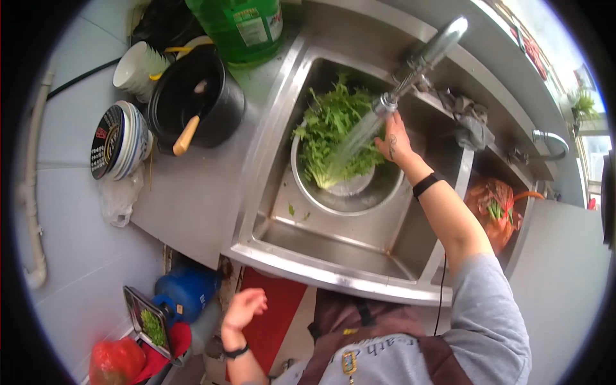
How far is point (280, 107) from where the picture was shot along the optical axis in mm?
436

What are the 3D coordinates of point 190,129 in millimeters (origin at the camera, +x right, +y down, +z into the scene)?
(-222, -126, 285)

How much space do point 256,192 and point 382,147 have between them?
31.4 centimetres

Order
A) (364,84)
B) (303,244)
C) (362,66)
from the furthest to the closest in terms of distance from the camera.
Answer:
1. (303,244)
2. (364,84)
3. (362,66)

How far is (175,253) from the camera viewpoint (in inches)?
40.56

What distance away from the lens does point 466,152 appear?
0.470 metres

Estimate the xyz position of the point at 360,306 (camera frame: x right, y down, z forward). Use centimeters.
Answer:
(14.0, 32.7, 53.6)

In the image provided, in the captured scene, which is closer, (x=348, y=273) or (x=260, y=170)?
(x=260, y=170)

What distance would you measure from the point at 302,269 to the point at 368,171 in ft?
1.383

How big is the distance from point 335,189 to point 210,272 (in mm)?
1084

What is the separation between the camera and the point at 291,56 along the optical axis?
1.326 ft

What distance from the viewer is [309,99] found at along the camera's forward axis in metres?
0.561

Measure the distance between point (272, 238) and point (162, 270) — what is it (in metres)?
0.833

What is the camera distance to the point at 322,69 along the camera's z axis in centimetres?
48.0

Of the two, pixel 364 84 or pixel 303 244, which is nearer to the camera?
pixel 364 84

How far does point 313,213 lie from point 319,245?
121 mm

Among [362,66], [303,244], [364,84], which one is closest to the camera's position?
[362,66]

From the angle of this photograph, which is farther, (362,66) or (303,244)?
(303,244)

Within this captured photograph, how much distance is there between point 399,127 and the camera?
0.413 meters

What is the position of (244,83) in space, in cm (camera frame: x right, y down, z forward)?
(-19.9, -32.6, 45.6)

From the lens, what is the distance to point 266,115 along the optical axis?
0.428 metres

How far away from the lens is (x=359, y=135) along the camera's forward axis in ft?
1.518

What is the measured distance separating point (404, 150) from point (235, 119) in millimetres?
422
